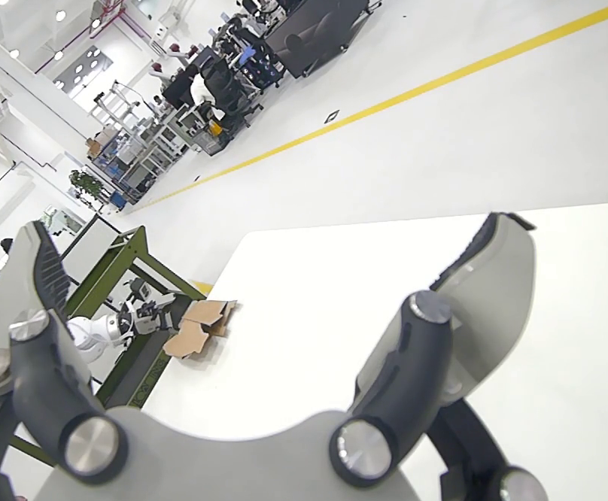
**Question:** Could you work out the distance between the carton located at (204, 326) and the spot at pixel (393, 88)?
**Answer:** 1.92 metres.

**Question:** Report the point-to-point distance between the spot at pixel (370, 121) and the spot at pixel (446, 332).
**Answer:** 2.15 metres.

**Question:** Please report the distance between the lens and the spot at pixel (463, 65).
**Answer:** 1.80 metres.

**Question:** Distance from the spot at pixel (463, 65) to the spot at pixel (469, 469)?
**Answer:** 2.13 metres.

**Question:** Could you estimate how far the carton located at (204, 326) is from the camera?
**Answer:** 0.73 metres.

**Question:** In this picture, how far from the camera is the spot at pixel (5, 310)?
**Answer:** 0.08 metres.

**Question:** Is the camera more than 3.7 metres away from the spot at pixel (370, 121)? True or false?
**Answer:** False.

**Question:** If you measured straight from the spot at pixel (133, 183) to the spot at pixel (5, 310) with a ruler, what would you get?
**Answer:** 4.42 metres.

